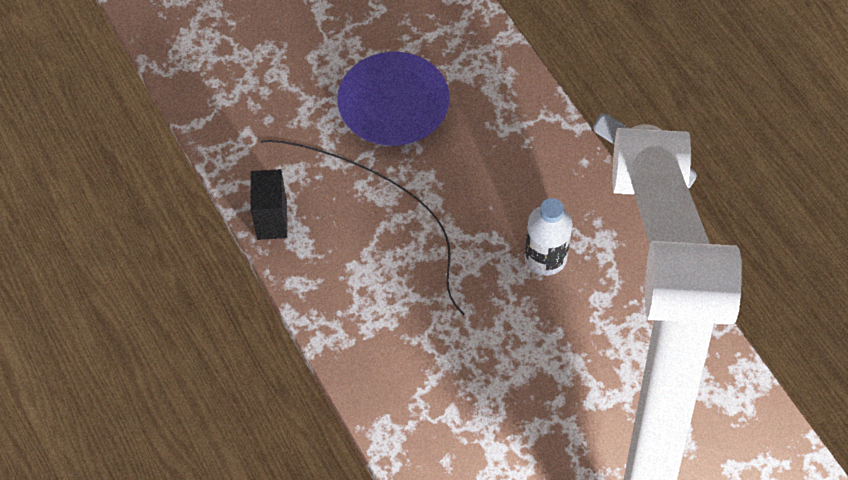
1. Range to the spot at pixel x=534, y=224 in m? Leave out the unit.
2.0
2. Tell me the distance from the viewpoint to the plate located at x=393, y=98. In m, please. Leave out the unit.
2.2
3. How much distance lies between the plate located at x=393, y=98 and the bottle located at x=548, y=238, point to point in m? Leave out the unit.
0.4
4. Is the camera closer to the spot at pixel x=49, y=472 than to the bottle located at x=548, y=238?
no
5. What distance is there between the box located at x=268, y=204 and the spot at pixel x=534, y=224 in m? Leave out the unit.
0.4
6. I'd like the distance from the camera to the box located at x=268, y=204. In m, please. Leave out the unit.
2.0
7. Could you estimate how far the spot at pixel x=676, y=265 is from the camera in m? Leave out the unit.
1.4
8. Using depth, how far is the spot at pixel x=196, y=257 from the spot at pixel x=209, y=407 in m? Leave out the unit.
0.3
